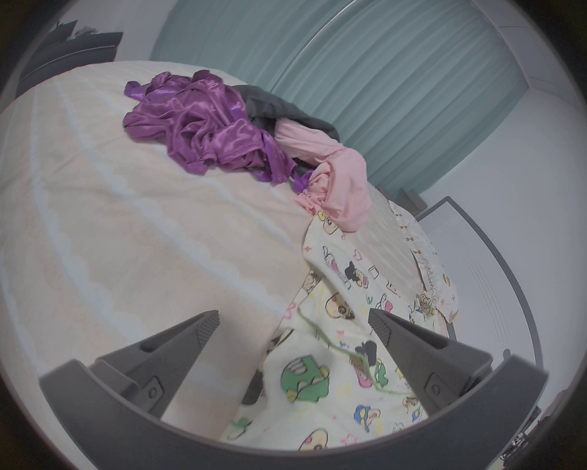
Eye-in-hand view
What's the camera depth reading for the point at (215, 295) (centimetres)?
11.1cm
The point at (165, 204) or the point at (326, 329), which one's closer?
the point at (165, 204)
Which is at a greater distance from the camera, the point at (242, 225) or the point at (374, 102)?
the point at (374, 102)
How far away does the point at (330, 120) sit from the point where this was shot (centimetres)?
110.8cm
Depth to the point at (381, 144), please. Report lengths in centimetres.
113.7cm
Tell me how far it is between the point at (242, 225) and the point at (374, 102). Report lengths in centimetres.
146.0cm
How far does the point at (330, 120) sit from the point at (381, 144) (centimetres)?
48.8cm
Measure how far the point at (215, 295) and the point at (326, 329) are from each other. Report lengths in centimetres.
11.3cm
